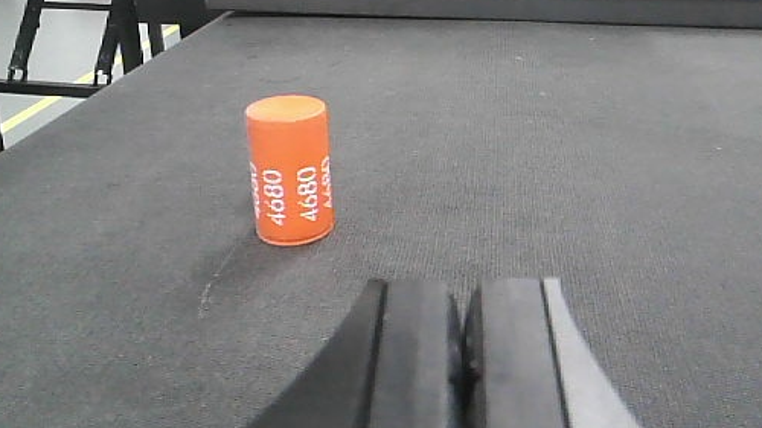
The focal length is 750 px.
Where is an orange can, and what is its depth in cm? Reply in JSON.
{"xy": [290, 171], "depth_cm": 41.9}
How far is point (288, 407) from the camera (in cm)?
8.2
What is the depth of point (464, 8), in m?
0.95
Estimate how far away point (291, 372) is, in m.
0.35
